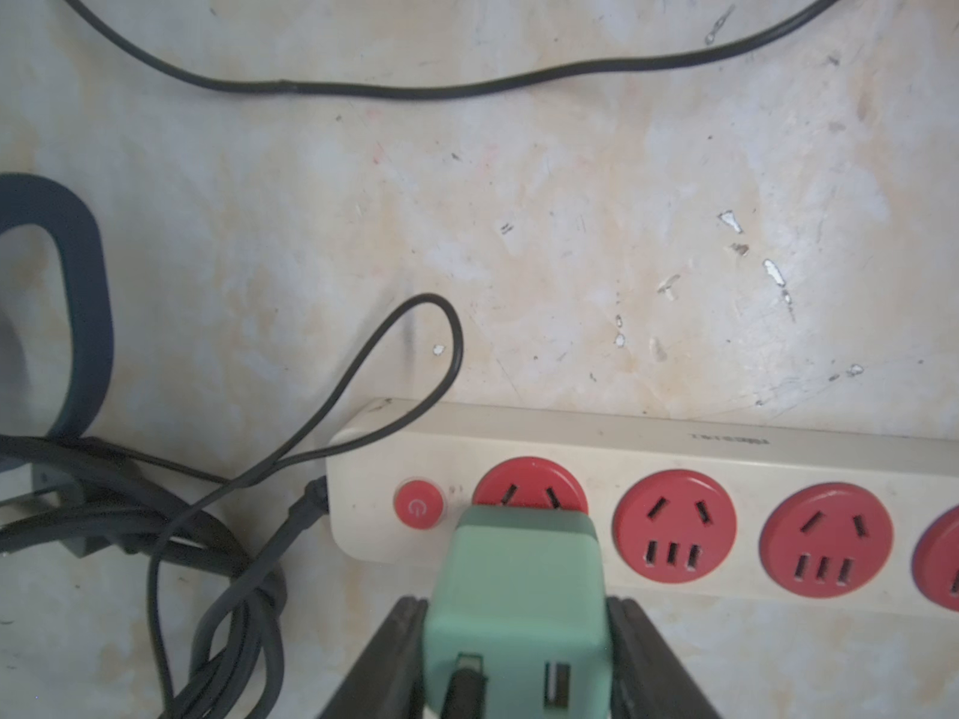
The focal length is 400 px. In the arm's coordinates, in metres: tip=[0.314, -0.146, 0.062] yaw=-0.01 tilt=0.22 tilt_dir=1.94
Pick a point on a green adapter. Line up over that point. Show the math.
Green adapter: at (515, 579)
Where the gripper would land: (503, 606)
Error right in the picture ≈ 0.004 m
Error up in the picture ≈ 0.011 m
Picture right, in the arm's axes = (cos(yaw), sin(yaw)) = (cos(-0.01), sin(-0.01)) = (1.000, -0.010)
Picture up, in the arm's axes = (-sin(yaw), cos(yaw)) = (0.010, 1.000)
Move = error right × picture right + error up × picture up = 0.004 × (1.000, -0.010) + 0.011 × (0.010, 1.000) = (0.004, 0.011) m
New position = tip + move = (0.314, -0.146) + (0.004, 0.011) = (0.318, -0.135) m
Length of the move = √(0.004² + 0.011²) = 0.012 m
Lined up to begin with (within 0.02 m)? 0.012 < 0.02, so yes
